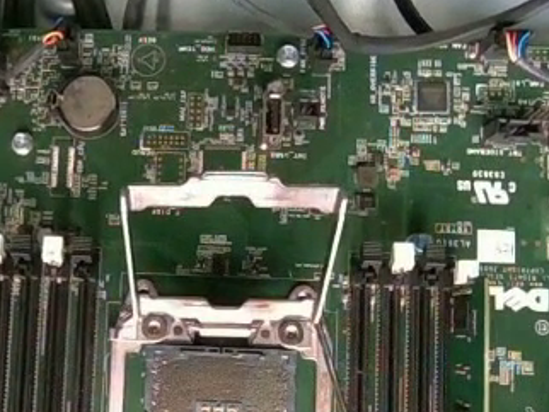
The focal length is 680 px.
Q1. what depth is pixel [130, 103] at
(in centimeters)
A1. About 24.5 centimeters

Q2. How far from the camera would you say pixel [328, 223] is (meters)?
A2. About 0.244 meters

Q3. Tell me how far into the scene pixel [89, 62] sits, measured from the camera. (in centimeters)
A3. About 24.6 centimeters

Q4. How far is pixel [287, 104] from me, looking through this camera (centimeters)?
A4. About 24.7 centimeters

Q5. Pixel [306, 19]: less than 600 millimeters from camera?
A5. Yes

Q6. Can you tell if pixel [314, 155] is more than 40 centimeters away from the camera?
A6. No

